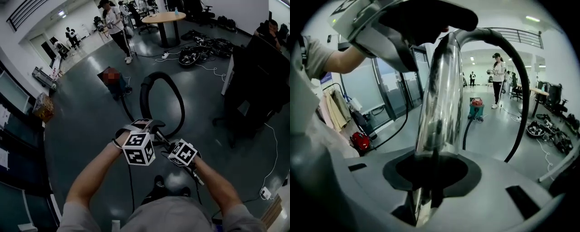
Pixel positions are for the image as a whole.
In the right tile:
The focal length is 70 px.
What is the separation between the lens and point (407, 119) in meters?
2.045

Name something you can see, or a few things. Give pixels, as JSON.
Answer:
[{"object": "chrome wand", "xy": [439, 100]}]

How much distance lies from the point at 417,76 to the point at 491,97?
3.396 metres

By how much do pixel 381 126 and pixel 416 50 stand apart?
3.433 m

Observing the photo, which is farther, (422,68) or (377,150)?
(422,68)

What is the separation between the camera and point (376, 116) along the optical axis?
1.712m

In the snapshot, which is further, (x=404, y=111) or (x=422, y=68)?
(x=422, y=68)

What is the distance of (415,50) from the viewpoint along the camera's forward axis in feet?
7.792

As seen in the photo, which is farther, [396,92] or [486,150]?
[396,92]

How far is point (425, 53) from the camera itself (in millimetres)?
2868

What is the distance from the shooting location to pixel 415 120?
194.4 centimetres

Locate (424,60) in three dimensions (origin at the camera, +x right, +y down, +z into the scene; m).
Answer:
(-0.435, -2.726, 3.000)

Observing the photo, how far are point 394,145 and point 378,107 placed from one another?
1292 millimetres

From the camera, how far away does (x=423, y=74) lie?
3.028 meters

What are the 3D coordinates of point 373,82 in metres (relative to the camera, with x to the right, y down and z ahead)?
(-1.685, -0.868, 1.470)

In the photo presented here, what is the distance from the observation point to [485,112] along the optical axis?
5.262 feet

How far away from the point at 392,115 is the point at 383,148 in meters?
1.170

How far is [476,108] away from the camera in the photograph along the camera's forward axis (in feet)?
4.280
